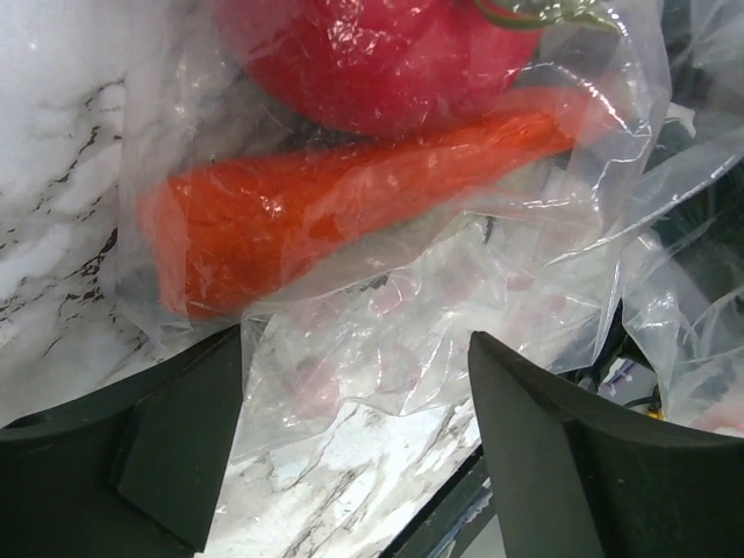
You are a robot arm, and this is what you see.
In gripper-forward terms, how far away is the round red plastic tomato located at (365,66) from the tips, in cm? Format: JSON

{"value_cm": 3.5}

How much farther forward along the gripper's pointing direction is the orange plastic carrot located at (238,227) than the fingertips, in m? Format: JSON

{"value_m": 0.006}

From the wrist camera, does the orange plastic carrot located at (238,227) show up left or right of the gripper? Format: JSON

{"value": "left"}

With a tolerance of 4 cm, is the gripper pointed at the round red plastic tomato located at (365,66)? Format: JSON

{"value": false}

